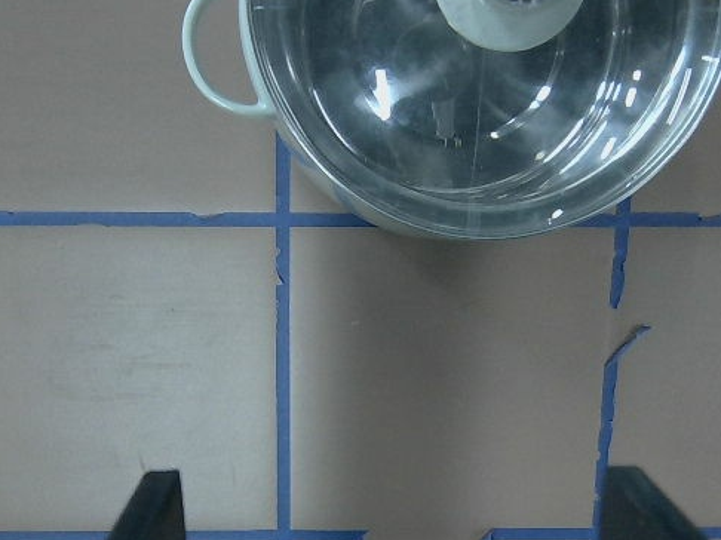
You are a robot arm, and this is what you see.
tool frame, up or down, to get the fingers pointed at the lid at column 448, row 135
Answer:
up
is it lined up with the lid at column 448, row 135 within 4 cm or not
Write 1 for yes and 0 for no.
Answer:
0
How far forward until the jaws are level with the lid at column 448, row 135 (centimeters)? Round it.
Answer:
30
